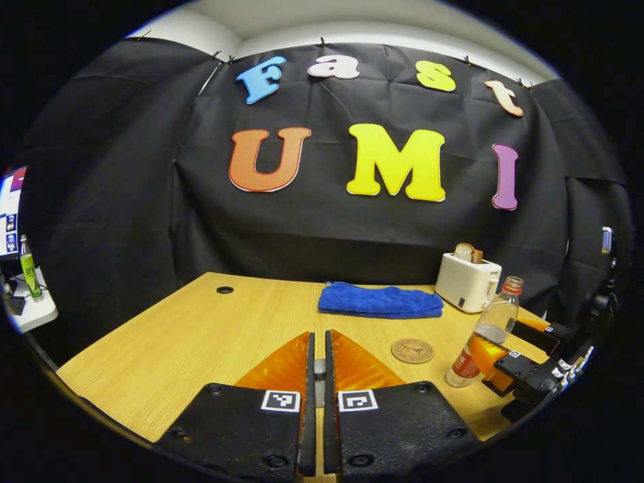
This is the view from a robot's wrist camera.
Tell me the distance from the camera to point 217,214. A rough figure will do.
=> 692 mm
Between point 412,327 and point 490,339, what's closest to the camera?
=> point 490,339
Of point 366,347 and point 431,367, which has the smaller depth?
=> point 431,367
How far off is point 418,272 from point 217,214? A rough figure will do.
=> 746 mm
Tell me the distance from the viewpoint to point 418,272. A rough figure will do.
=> 690 mm
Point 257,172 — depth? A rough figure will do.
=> 691 mm
